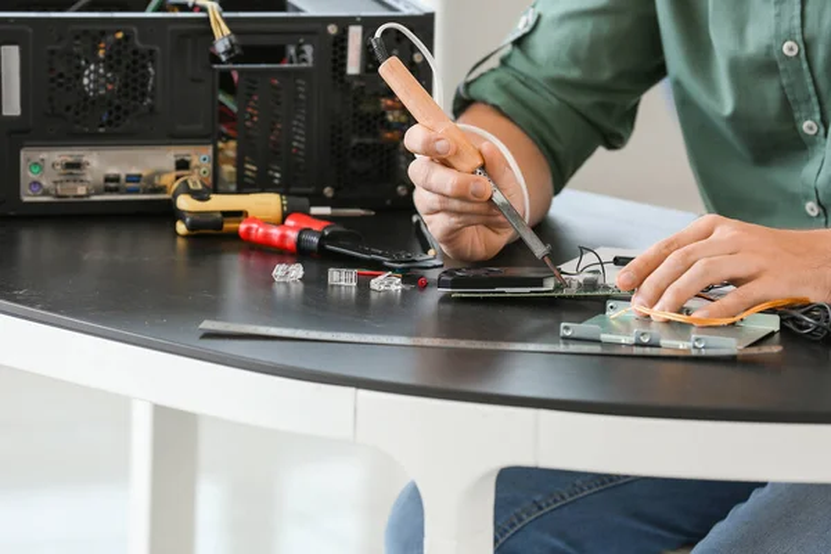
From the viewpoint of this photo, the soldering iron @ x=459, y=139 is 180 cm away.
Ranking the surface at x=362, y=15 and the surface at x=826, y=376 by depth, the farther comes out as the surface at x=362, y=15.
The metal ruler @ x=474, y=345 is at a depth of 158 cm.
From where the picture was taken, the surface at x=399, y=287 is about 177 cm away.
